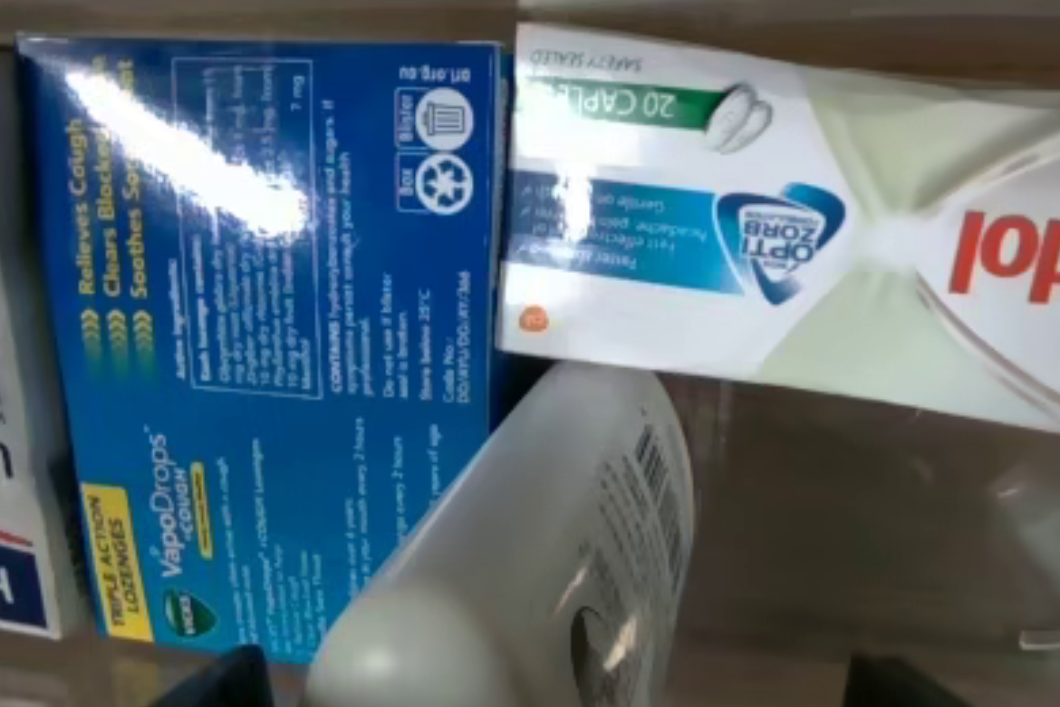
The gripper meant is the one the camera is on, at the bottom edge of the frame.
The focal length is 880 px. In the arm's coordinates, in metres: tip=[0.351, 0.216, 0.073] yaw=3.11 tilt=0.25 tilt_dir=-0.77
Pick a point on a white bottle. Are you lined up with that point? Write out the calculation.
White bottle: at (485, 681)
Where the gripper would land: (579, 691)
Error right in the image ≈ -0.007 m
Error up in the image ≈ 0.008 m
Image right, in the arm's axes = (cos(yaw), sin(yaw)) = (cos(3.11), sin(3.11)) = (-1.000, 0.032)
Image up, in the arm's axes = (-sin(yaw), cos(yaw)) = (-0.032, -1.000)
Move = error right × image right + error up × image up = -0.007 × (-1.000, 0.032) + 0.008 × (-0.032, -1.000) = (0.007, -0.008) m
Target = tip + move = (0.351, 0.216) + (0.007, -0.008) = (0.358, 0.208) m
Length of the move = √(0.007² + (-0.008)²) = 0.011 m
Lined up (within 0.02 m)? 0.011 < 0.02, so yes
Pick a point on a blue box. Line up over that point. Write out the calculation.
Blue box: at (267, 175)
Where the gripper would land: (579, 691)
Error right in the image ≈ -0.059 m
Error up in the image ≈ 0.051 m
Image right, in the arm's axes = (cos(yaw), sin(yaw)) = (cos(3.11), sin(3.11)) = (-1.000, 0.032)
Image up, in the arm's axes = (-sin(yaw), cos(yaw)) = (-0.032, -1.000)
Move = error right × image right + error up × image up = -0.059 × (-1.000, 0.032) + 0.051 × (-0.032, -1.000) = (0.057, -0.053) m
Target = tip + move = (0.351, 0.216) + (0.057, -0.053) = (0.408, 0.163) m
Length of the move = √(0.057² + (-0.053)²) = 0.078 m
Lined up before moving (within 0.02 m)? 0.078 ≥ 0.02, so no
